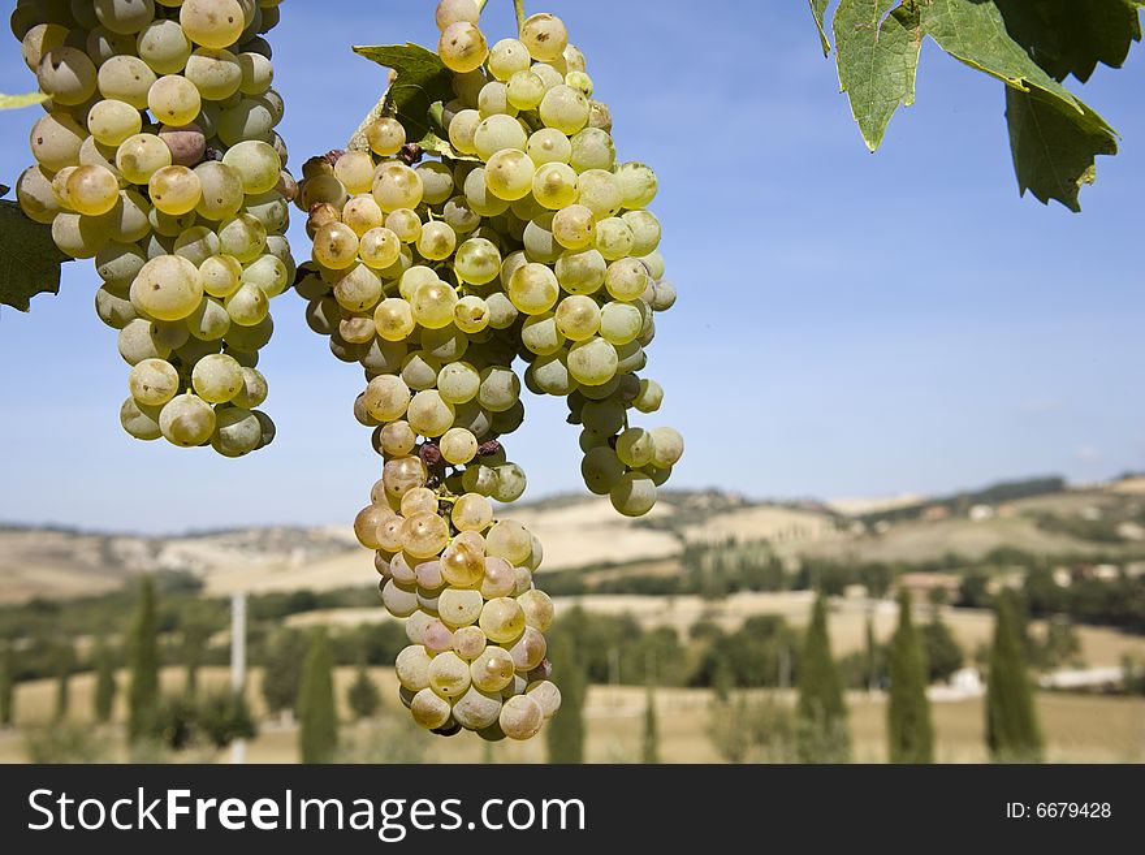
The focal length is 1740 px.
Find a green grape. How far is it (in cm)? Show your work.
Position in the image: (167, 288)
Edge pixels: (132, 297), (201, 280)
Size in pixels = sqrt((201 - 132)**2 + (297 - 280)**2) = 71 px
True size ~ 1.7 cm
Distance = focal length * true size / size in pixels = 1740 * 1.7 / 71 = 41.7 cm
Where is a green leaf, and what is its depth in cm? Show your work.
Position in the image: (1053, 147)
Edge pixels: (1010, 87), (1080, 210)
Size in pixels = sqrt((1080 - 1010)**2 + (210 - 87)**2) = 142 px
True size ~ 3.5 cm
Distance = focal length * true size / size in pixels = 1740 * 3.5 / 142 = 42.9 cm
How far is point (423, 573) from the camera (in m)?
0.425
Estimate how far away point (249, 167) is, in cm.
41.9
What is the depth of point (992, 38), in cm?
42.8
